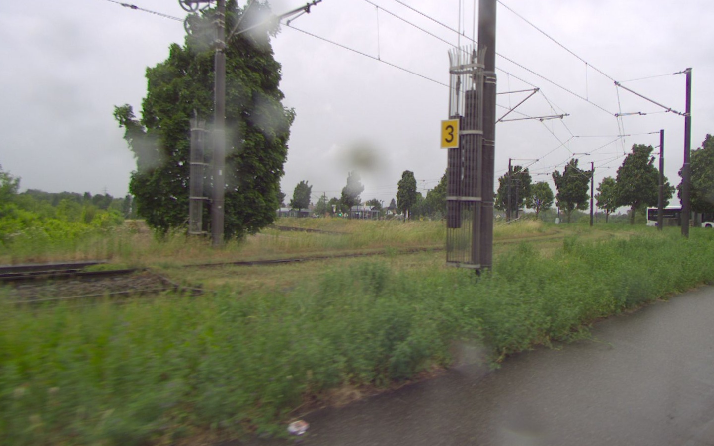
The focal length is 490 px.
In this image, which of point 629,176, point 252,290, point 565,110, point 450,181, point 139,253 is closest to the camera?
point 252,290

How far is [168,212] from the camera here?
17.8 meters

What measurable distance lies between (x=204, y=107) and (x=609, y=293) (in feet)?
49.7

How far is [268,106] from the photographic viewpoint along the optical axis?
1902 centimetres

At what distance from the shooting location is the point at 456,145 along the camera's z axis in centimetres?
697

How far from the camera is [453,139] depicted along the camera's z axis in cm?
699

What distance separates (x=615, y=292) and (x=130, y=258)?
9.69 m

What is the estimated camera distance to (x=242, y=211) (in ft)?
60.7

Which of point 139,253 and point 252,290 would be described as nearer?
point 252,290

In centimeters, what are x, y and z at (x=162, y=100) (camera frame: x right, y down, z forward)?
(-697, -425, 1798)

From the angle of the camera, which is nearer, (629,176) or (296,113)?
(296,113)

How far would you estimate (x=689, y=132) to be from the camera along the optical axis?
63.9 ft

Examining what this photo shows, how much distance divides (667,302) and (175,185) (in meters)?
15.4

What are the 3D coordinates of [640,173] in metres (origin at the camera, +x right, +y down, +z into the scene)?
(32.31, -5.42, 54.49)

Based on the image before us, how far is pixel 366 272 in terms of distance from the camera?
8950mm

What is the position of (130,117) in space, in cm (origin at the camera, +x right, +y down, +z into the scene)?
(-826, -371, 1843)

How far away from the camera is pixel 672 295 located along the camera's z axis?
770 cm

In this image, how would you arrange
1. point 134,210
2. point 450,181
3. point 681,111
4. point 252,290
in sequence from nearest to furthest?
point 252,290 → point 134,210 → point 681,111 → point 450,181

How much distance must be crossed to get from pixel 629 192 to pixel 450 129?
187ft

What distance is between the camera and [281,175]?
1985 cm

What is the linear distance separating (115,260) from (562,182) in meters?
64.7

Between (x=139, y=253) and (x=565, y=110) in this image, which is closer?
(x=139, y=253)

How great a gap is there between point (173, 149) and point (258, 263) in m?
8.52
